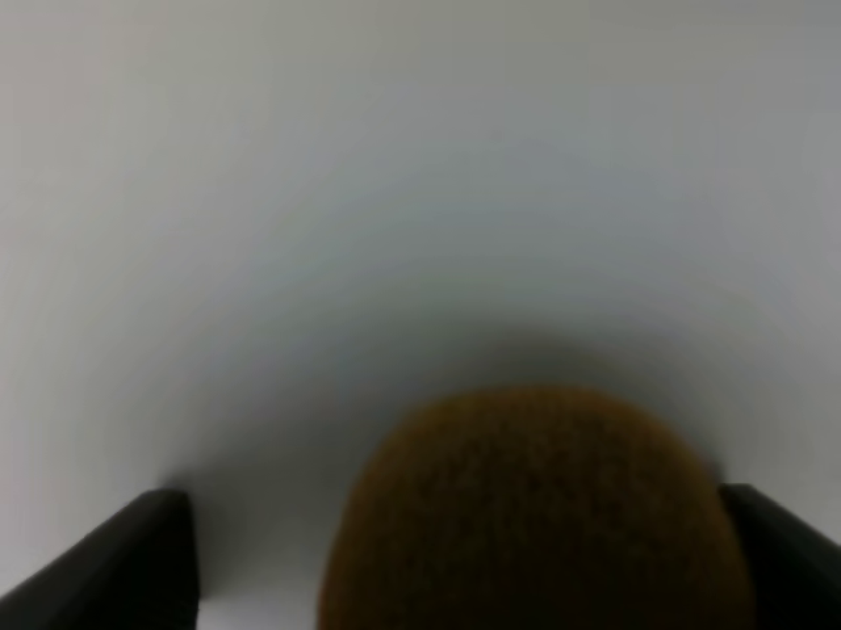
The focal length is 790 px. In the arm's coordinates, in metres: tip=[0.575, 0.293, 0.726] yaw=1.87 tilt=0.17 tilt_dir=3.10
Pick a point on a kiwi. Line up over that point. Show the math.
Kiwi: at (526, 525)
Spot straight below the gripper: (449, 513)
Gap right in the picture ≈ 0.008 m
Gap up in the picture ≈ 0.011 m
Picture right, in the arm's axes = (cos(yaw), sin(yaw)) = (cos(1.87), sin(1.87)) = (-0.295, 0.956)
Picture up, in the arm's axes = (-sin(yaw), cos(yaw)) = (-0.956, -0.295)
Move = gap right × picture right + gap up × picture up = 0.008 × (-0.295, 0.956) + 0.011 × (-0.956, -0.295) = (-0.013, 0.004) m
Target = tip + move = (0.575, 0.293) + (-0.013, 0.004) = (0.562, 0.297) m
Length of the move = √((-0.013)² + 0.004²) = 0.014 m
Lined up before moving (within 0.02 m)? 0.014 < 0.02, so yes
